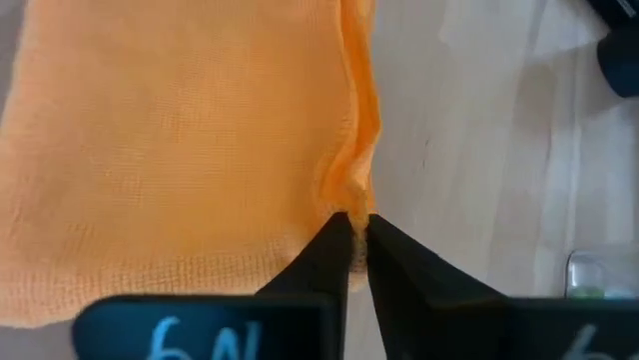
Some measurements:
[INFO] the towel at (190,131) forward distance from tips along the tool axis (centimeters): 4.8
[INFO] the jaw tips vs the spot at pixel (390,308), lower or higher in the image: higher
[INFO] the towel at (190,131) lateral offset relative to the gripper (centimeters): left 6.9
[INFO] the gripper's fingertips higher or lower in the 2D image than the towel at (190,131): lower
